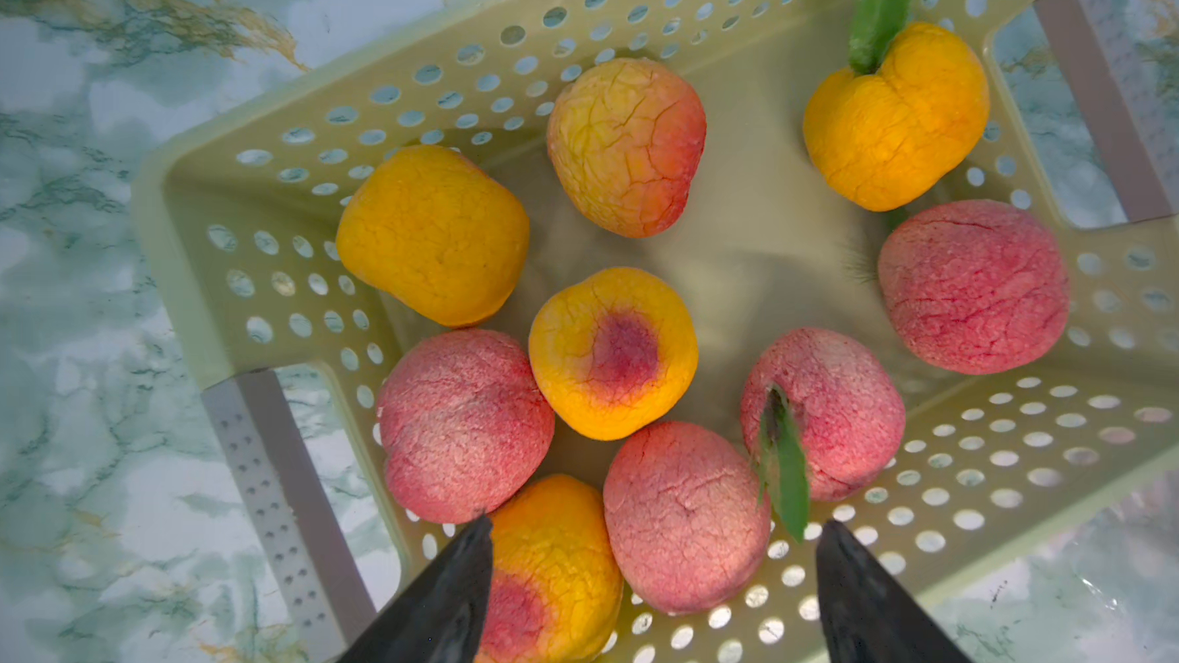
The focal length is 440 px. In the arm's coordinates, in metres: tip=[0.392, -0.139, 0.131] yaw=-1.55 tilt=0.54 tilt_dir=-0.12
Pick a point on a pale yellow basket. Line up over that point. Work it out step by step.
Pale yellow basket: pixel (185, 279)
Where the gripper would land: (629, 442)
Offset right in the image ≈ -0.128 m
Offset up in the image ≈ 0.056 m
Image right, in the arm's axes = (cos(yaw), sin(yaw)) = (cos(-1.55), sin(-1.55)) = (0.021, -1.000)
Image up, in the arm's axes = (-sin(yaw), cos(yaw)) = (1.000, 0.021)
Move = offset right * image right + offset up * image up = -0.128 * (0.021, -1.000) + 0.056 * (1.000, 0.021) = (0.053, 0.129) m
Goal = tip + move = (0.392, -0.139) + (0.053, 0.129) = (0.445, -0.010) m
Distance to move = sqrt(0.053^2 + 0.129^2) = 0.139 m
Lined up before the move (within 0.02 m)? 0.139 >= 0.02, so no
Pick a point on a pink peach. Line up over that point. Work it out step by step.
Pink peach: pixel (677, 559)
Where the gripper would land: (629, 442)
Offset right in the image ≈ 0.016 m
Offset up in the image ≈ -0.034 m
Image right, in the arm's axes = (cos(yaw), sin(yaw)) = (cos(-1.55), sin(-1.55)) = (0.021, -1.000)
Image up, in the arm's axes = (-sin(yaw), cos(yaw)) = (1.000, 0.021)
Move = offset right * image right + offset up * image up = 0.016 * (0.021, -1.000) + (-0.034) * (1.000, 0.021) = (-0.034, -0.017) m
Goal = tip + move = (0.392, -0.139) + (-0.034, -0.017) = (0.358, -0.156) m
Distance to move = sqrt((-0.034)^2 + (-0.017)^2) = 0.038 m
Lined up before the move (within 0.02 m)? 0.038 >= 0.02, so no
